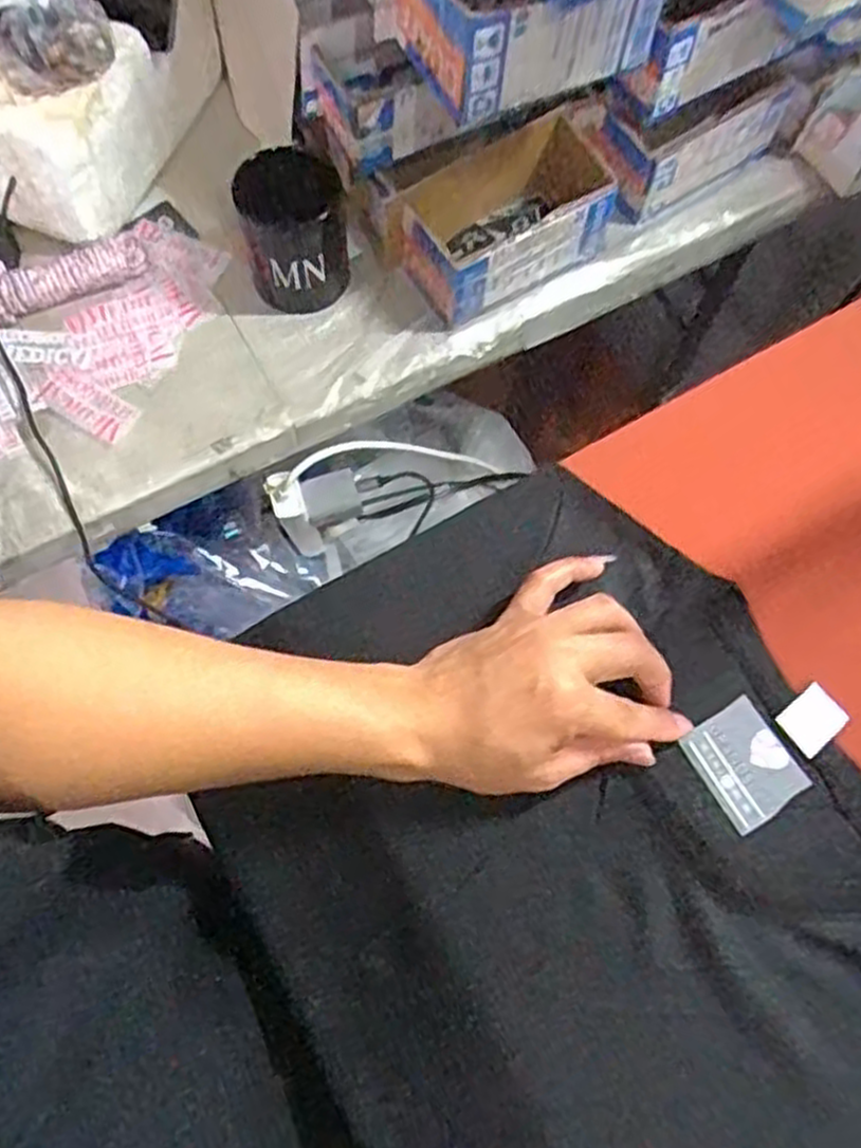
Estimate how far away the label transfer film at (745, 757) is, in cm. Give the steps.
Edge pixels: (710, 717), (778, 815)
True size ≈ 6.1 cm
Apparent size = √((778 - 710)² + (815 - 717)²) = 119 px
Focal length ≈ 840 px
Distance from the camera = focal length · true size / apparent size = 840 · 6.1 / 119 = 43.1 cm
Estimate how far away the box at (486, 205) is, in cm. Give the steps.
Edge pixels: (402, 270), (605, 165)
True size ≈ 18.5 cm
Apparent size = √((605 - 402)² + (270 - 165)²) = 229 px
Distance from the camera = focal length · true size / apparent size = 840 · 18.5 / 229 = 67.9 cm
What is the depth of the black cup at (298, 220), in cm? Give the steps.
Edge pixels: (277, 146), (320, 311)
True size ≈ 13.3 cm
Apparent size = √((320 - 277)² + (311 - 146)²) = 171 px
Distance from the camera = focal length · true size / apparent size = 840 · 13.3 / 171 = 65.3 cm
